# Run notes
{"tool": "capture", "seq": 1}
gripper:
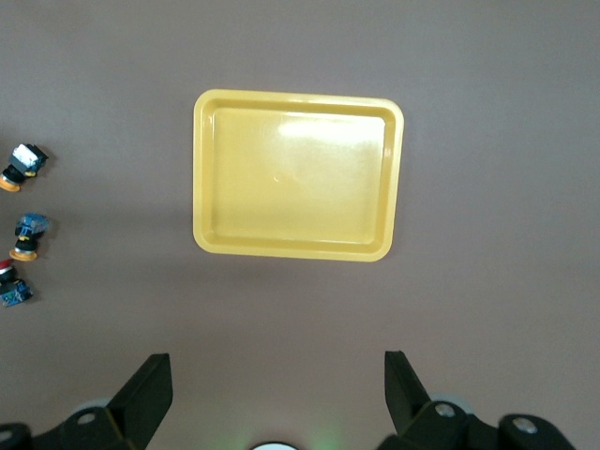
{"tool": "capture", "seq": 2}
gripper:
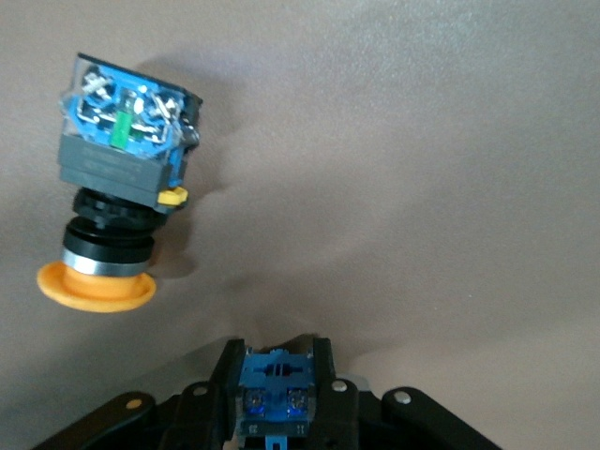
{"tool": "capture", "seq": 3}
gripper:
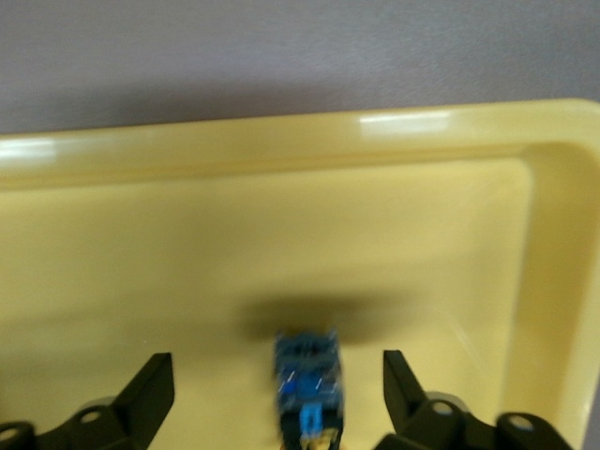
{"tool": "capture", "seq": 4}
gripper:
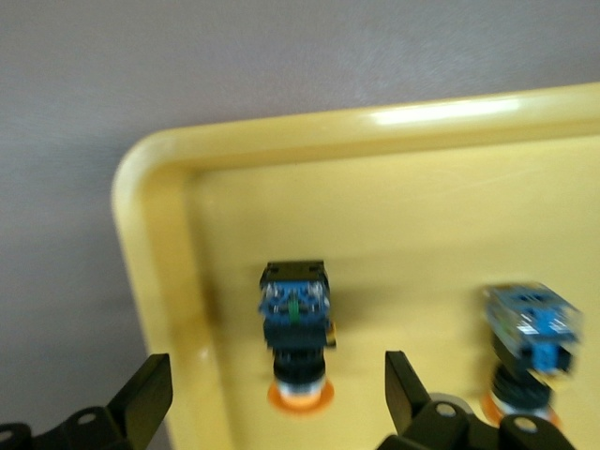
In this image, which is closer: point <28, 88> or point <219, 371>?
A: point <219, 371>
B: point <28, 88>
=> B
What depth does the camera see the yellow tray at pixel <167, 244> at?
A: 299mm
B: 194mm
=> B
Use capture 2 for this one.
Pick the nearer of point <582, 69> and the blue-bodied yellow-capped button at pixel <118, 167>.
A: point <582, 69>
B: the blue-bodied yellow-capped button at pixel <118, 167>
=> B
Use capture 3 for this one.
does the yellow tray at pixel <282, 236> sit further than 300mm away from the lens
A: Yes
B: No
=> B
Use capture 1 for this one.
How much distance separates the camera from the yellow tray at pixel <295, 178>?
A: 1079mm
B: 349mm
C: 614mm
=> C
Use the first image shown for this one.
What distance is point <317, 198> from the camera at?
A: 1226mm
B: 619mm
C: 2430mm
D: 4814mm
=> B
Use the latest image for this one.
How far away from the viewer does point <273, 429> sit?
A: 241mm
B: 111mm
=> A
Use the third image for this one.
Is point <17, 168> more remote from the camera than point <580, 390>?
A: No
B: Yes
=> A
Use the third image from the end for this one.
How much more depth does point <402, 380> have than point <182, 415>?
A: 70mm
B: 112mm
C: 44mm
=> A
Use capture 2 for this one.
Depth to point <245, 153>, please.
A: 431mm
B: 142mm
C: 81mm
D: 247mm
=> B
